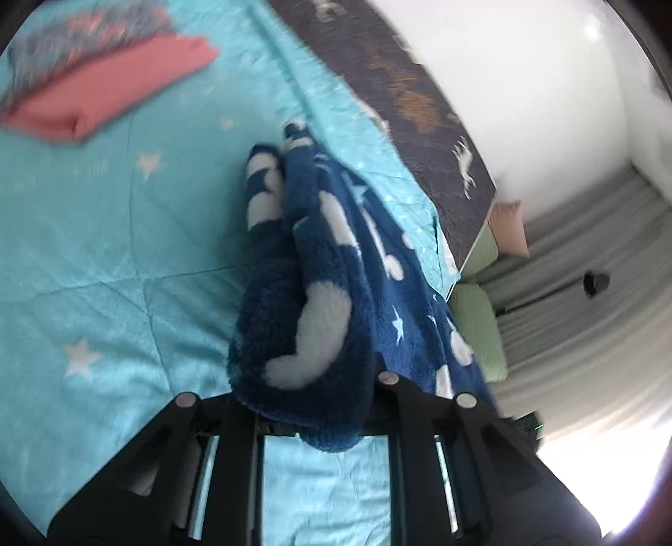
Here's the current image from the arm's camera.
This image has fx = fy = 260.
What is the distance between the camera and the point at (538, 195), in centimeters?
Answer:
Close to 117.7 centimeters.
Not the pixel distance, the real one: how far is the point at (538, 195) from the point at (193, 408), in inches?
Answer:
They're about 72.6 inches apart.
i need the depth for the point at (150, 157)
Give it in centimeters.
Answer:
Looks like 15.7 centimeters.
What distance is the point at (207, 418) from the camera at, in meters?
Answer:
It's roughly 0.066 meters from the lens.
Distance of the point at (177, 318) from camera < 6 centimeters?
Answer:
no
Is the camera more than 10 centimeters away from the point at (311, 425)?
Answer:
no
